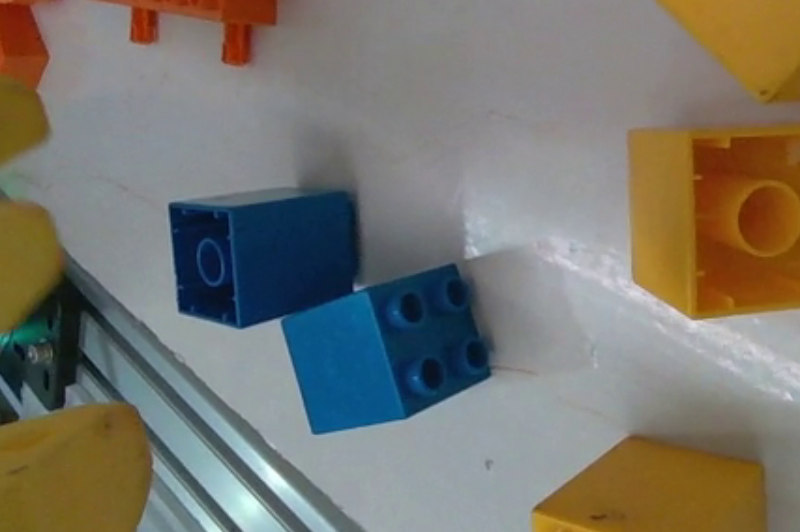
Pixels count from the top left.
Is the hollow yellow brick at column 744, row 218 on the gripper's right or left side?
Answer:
right
